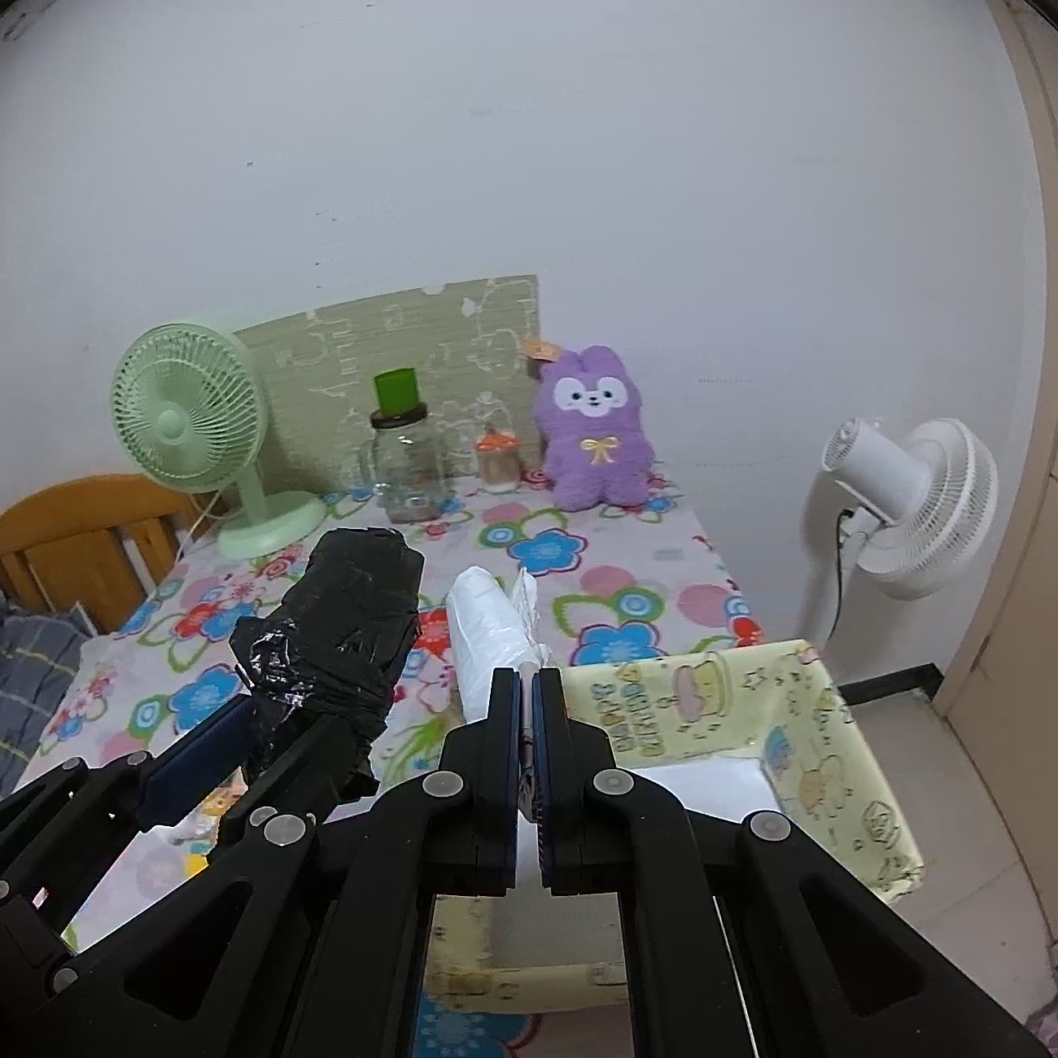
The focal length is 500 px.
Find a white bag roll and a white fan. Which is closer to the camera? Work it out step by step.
White bag roll: pixel (491, 630), depth ≈ 14.9 cm
White fan: pixel (925, 490), depth ≈ 53.0 cm
Depths: 14.9 < 53.0
Answer: white bag roll
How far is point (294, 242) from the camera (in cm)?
55.2
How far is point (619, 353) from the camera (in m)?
0.654
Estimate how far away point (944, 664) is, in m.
0.997
